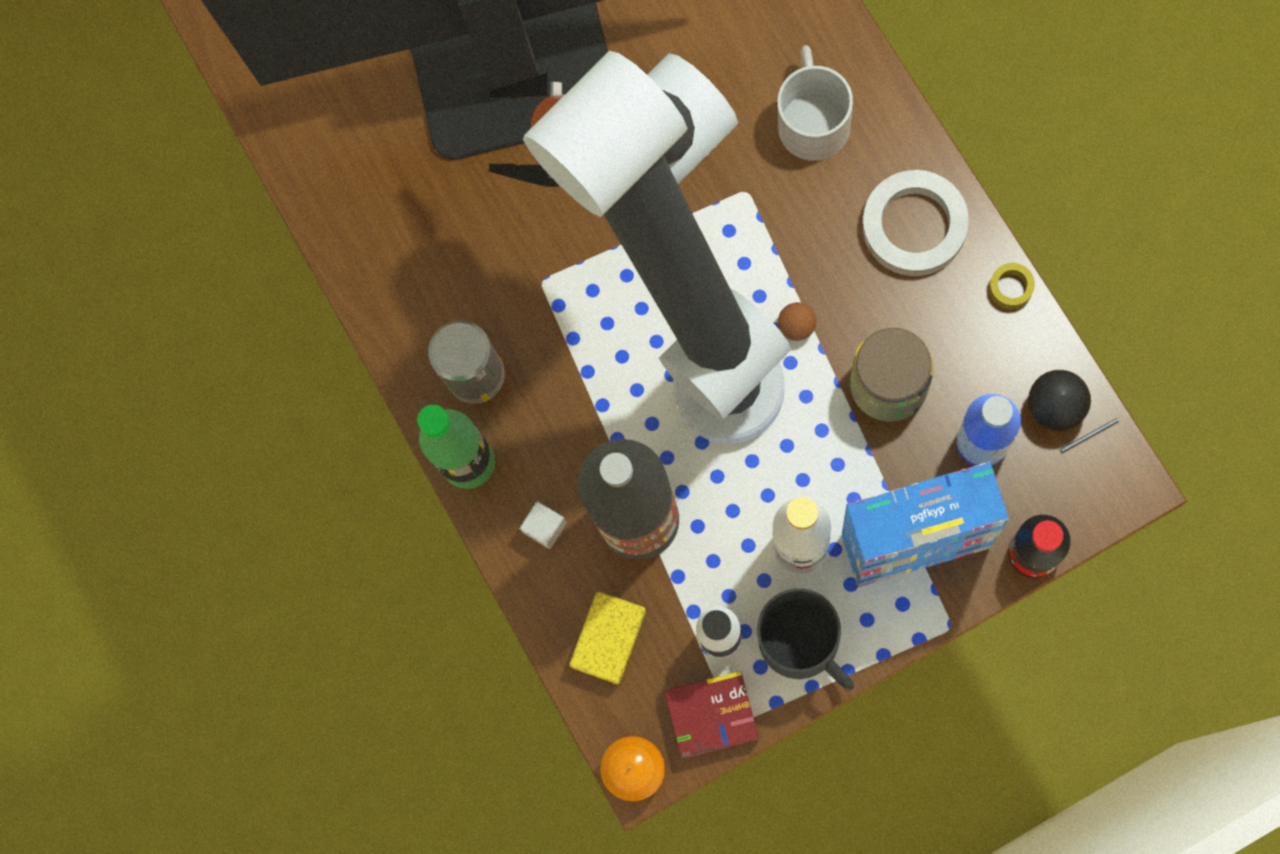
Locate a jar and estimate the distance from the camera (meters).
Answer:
(891, 374), 2.156 meters

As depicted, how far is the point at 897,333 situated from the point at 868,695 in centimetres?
101.6

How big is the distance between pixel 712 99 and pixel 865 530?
0.457m

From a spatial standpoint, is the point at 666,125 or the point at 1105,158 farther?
the point at 1105,158

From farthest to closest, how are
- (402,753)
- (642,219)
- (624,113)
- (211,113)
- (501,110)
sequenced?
(211,113) → (402,753) → (501,110) → (642,219) → (624,113)

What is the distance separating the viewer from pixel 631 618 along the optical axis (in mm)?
2194

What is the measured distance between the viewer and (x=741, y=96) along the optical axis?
2.333m

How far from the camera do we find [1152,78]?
10.523ft

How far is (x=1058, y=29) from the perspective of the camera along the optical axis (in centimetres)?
323.5

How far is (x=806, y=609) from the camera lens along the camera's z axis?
7.240ft

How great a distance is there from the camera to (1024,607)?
10.031ft

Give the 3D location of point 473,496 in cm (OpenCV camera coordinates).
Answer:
(-18.3, 7.7, 226.2)

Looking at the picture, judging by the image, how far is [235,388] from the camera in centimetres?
321.3

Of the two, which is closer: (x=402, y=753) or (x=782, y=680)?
(x=782, y=680)

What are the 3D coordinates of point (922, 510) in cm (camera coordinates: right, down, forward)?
(27.8, 8.2, 202.0)

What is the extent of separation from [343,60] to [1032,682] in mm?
1446

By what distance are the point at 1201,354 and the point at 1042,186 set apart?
0.355m

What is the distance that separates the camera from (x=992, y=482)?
202.1 cm
